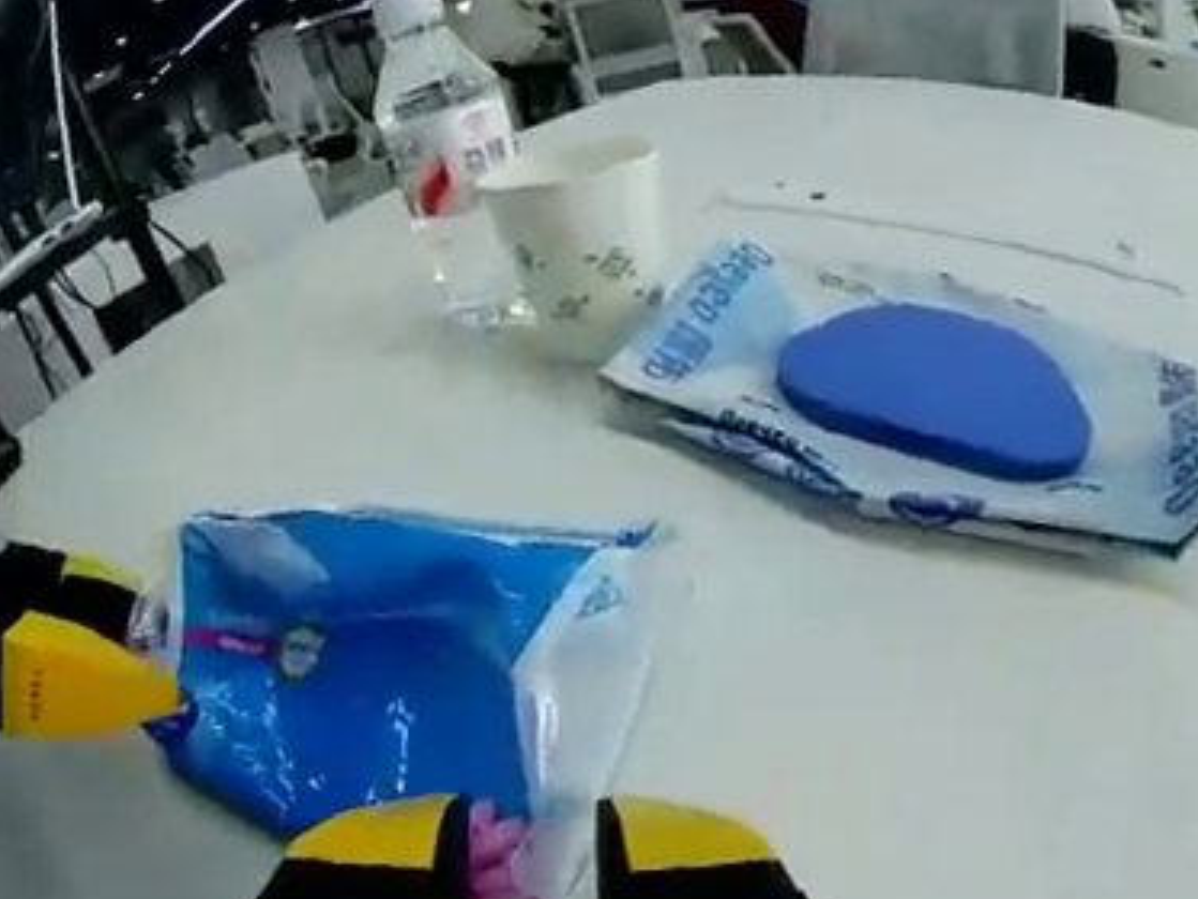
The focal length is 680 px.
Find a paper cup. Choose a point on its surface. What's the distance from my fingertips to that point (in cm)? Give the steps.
Where the fingertips would meet: pixel (572, 775), depth ≈ 12.8 cm
Paper cup: pixel (576, 210), depth ≈ 23.7 cm
Forward = object depth - fingertip depth = 23.7 - 12.8 = 10.9 cm
Right of the fingertips ≈ 1.1 cm
Down from the fingertips ≈ -16.3 cm
Total distance = sqrt(forward^2 + right^2 + down^2) = sqrt(10.9^2 + 1.1^2 + (-16.3)^2) = 19.6 cm
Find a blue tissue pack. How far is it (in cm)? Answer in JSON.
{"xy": [913, 396], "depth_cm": 19.2}
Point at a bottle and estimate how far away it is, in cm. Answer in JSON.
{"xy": [441, 107], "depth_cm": 27.6}
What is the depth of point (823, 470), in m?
0.187
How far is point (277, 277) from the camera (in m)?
0.566
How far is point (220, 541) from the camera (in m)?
0.176
